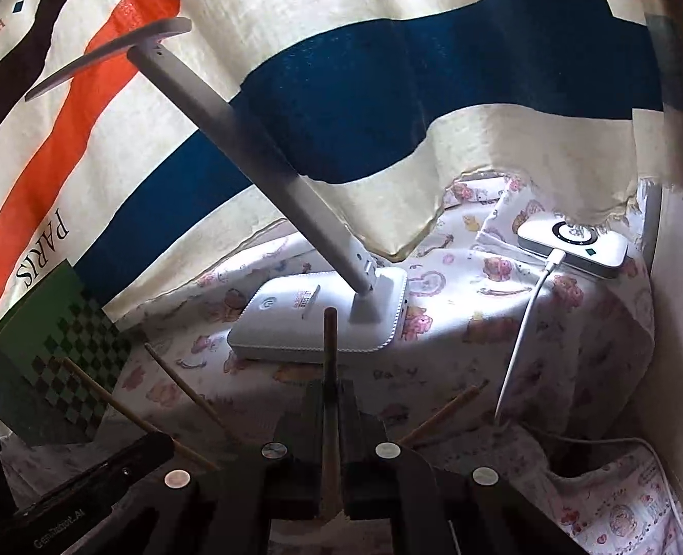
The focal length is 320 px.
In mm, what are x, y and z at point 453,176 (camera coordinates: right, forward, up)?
(73, 191, 68)

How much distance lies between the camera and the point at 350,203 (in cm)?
14.4

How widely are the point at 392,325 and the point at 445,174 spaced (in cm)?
9.9

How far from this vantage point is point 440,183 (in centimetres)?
16.8

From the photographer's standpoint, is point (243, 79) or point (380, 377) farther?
point (380, 377)

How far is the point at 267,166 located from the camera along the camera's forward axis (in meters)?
0.163

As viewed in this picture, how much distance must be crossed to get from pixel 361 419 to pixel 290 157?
0.436 ft

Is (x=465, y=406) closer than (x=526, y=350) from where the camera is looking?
No

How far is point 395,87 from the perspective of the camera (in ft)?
0.397

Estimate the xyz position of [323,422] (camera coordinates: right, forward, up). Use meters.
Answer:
(-0.005, 0.091, -0.045)

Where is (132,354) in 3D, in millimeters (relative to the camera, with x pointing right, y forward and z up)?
(-234, 289, -82)

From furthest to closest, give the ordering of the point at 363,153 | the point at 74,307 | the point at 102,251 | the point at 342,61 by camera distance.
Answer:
the point at 102,251 → the point at 74,307 → the point at 363,153 → the point at 342,61

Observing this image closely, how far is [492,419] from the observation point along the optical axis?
0.256 metres

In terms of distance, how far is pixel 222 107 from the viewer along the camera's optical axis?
5.98 inches

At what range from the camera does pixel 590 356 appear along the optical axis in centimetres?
23.7

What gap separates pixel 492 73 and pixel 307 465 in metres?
0.203

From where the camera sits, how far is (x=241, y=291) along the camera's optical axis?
0.946 ft

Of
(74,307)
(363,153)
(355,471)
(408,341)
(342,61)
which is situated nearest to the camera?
(355,471)

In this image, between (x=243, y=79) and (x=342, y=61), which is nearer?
(x=342, y=61)

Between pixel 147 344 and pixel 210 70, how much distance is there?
0.280 m

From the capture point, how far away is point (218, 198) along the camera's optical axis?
0.243 m

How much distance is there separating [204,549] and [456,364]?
199mm

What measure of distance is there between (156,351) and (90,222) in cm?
15.5
